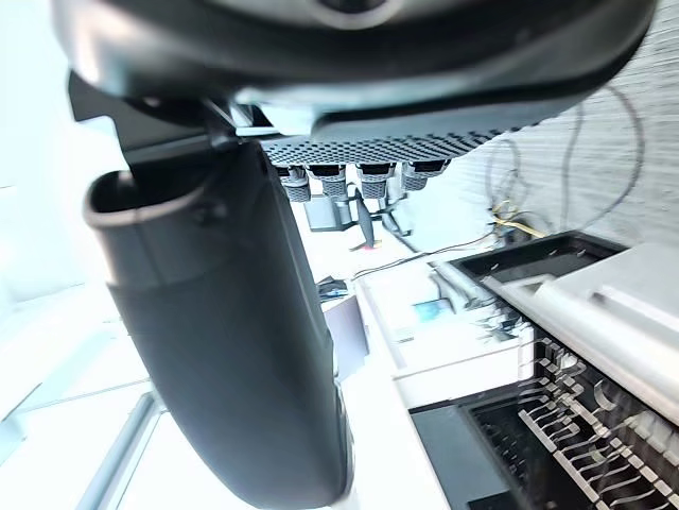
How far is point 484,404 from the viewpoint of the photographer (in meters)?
0.68

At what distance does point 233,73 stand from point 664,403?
353 mm

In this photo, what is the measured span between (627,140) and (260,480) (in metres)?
1.17

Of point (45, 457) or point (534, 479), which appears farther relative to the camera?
point (45, 457)

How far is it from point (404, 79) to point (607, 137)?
1.19 meters

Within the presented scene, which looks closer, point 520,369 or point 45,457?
point 520,369

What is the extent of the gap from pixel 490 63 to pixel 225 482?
3.36 inches

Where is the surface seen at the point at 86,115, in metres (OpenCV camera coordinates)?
(-0.037, -0.020, 0.044)

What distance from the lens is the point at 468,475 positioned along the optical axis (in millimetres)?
544

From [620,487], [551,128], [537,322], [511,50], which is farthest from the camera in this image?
[551,128]

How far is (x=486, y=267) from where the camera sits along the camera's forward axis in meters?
0.54

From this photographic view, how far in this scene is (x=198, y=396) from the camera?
55mm

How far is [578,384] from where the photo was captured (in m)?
0.65

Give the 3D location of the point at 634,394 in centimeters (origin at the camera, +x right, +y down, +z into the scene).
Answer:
(23.8, 11.0, 25.8)

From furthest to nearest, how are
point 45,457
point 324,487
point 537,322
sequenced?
point 45,457 → point 537,322 → point 324,487

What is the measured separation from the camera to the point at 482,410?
0.66 meters

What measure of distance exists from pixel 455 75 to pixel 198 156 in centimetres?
3.9

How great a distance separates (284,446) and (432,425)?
68.3cm

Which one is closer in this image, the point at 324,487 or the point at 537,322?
the point at 324,487

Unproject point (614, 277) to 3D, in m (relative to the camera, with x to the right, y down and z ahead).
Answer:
(0.332, 0.021, 0.391)

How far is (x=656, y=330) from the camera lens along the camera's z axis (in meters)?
0.30

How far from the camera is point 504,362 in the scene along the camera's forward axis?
30.54 inches

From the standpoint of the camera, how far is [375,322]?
1.04m
